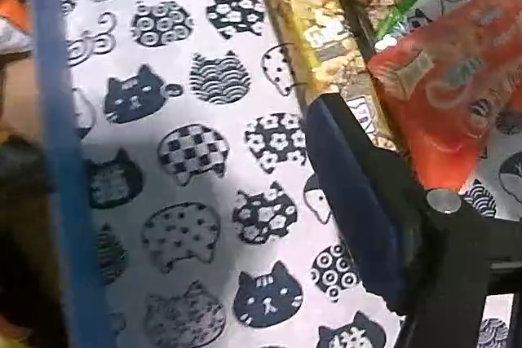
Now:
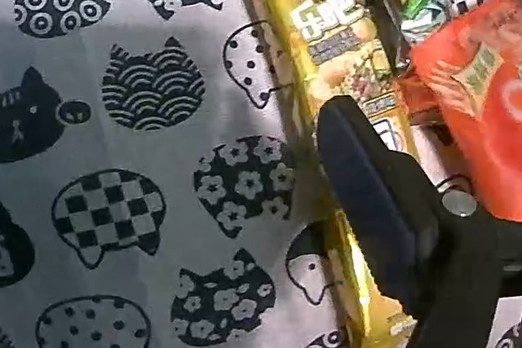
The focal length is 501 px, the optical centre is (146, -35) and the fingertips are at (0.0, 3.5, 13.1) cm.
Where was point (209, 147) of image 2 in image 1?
[254, 117]
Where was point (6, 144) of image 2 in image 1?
[127, 111]
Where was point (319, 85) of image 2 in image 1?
[321, 74]
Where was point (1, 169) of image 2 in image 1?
[123, 126]
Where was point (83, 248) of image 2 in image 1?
[177, 173]
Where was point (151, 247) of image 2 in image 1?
[220, 172]
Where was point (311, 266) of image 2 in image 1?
[320, 197]
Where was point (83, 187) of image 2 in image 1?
[178, 134]
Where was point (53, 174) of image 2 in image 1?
[159, 128]
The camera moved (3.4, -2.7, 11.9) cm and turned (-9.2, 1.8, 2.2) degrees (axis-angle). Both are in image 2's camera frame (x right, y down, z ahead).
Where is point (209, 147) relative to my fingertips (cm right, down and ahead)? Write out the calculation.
In image 1: (254, 117)
Lens distortion: small
Corrected for the turn = (254, 117) rotated by (9.2, -1.8, -2.2) degrees = (238, 28)
Parallax in y = 28 − 147 = -119 px
Pixels from centre = 28 − (-35) = 63 px
Depth = (focal length × move down − pixels from centre × move ahead) / parallax = (501 × (-2.7) − 63 × 11.9) / (-119) = (-1352.7 − 749.7) / (-119) = -2102.4 / (-119) = 17.7 cm
Right of the camera ≈ 2.3 cm
Down from the camera ≈ 6.7 cm
Offset = (right, down, depth) − fingertips = (2.3, 6.7, 17.7) − (0.0, 3.5, 13.1) = (2.3, 3.2, 4.6) cm
Between the fingers? no
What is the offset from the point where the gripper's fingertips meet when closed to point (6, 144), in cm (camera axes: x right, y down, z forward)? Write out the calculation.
In image 1: (127, 111)
Lens distortion: large, but it mostly cancels out here
Corrected for the turn = (127, 111) rotated by (9.2, -1.8, -2.2) degrees = (116, 28)
Parallax in y = 28 − 144 = -116 px
Pixels from centre = 28 − (-35) = 63 px
Depth = (focal length × move down − pixels from centre × move ahead) / parallax = (501 × (-2.7) − 63 × 11.9) / (-116) = (-1352.7 − 749.7) / (-116) = -2102.4 / (-116) = 18.1 cm
Right of the camera ≈ -5.4 cm
Down from the camera ≈ 7.0 cm
Offset = (right, down, depth) − fingertips = (-5.4, 7.0, 18.1) − (0.0, 3.5, 13.1) = (-5.4, 3.5, 5.0) cm
Between the fingers? no
